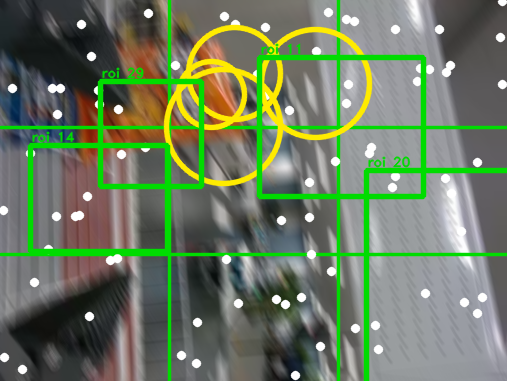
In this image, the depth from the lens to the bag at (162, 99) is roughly 427 millimeters.
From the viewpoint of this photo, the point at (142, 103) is 416 millimeters away.
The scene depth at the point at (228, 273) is 4379 millimeters.
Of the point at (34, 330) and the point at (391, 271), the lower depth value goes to the point at (34, 330).
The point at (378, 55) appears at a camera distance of 485 millimeters.
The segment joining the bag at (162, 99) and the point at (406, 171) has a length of 359 millimeters.
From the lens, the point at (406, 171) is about 451 millimeters away.
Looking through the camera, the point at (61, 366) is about 96 millimeters away.
